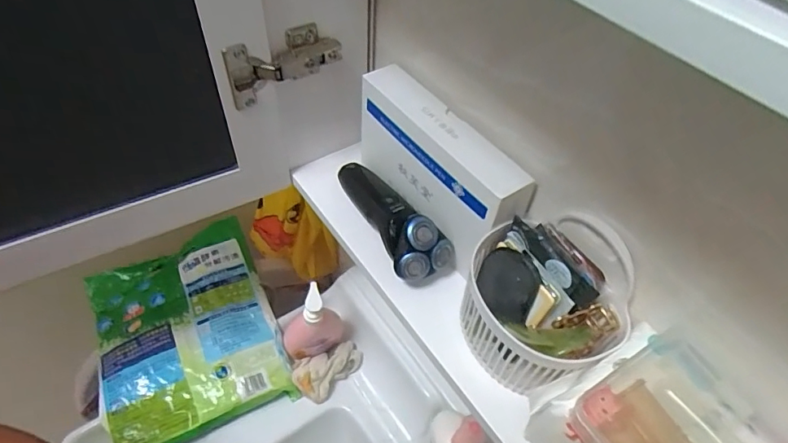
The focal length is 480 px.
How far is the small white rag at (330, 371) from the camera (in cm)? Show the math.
Opposite edges: (300, 392), (352, 341)
Real span ≈ 11.2 cm
Span in pixels = √((352 − 300)² + (392 − 341)²) = 73 px
Distance = focal length × real span ÷ span in pixels = 480 × 11.2 ÷ 73 = 73.6 cm
